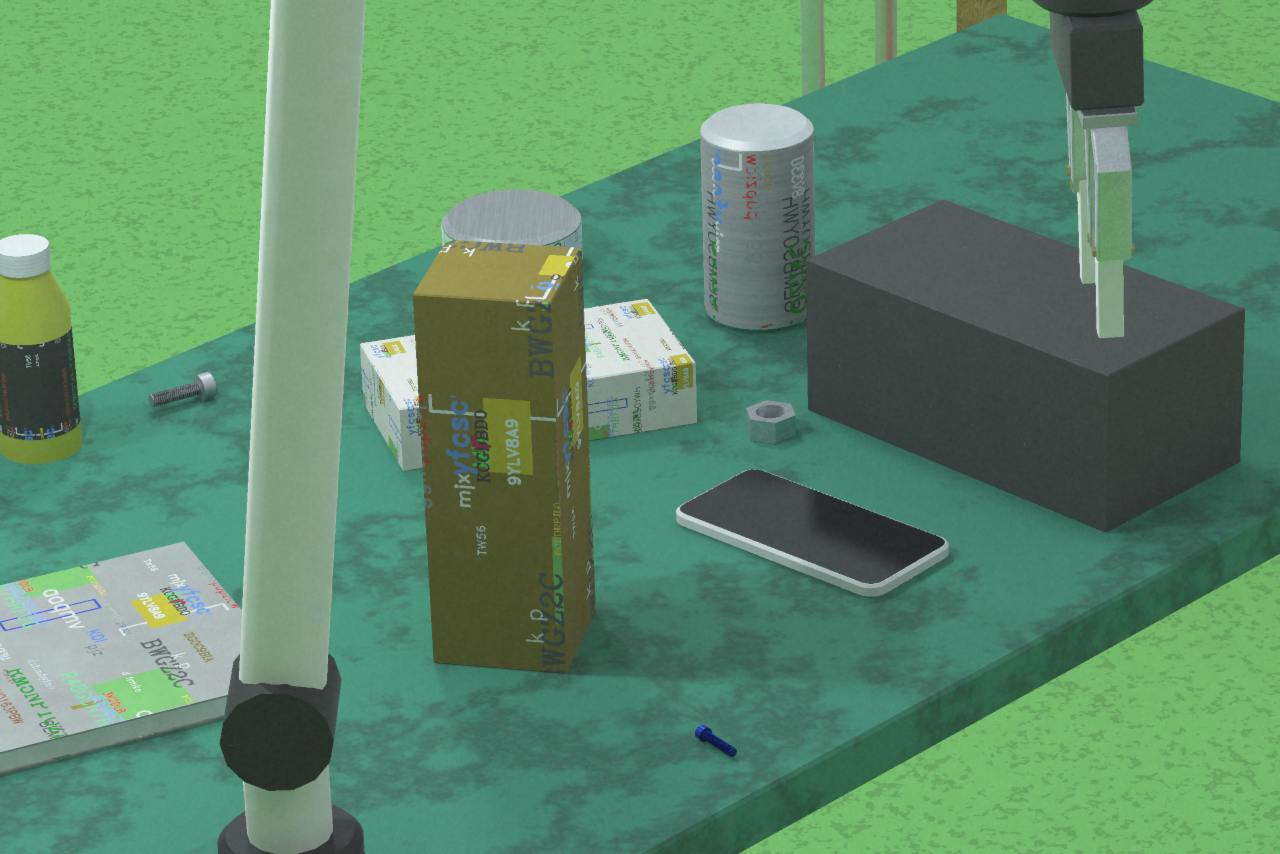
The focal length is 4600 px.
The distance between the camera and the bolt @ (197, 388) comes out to 2.6 m.
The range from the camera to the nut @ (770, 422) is 2.6 m.
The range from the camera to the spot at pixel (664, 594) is 2.4 m.
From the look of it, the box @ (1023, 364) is 2.5 m from the camera.
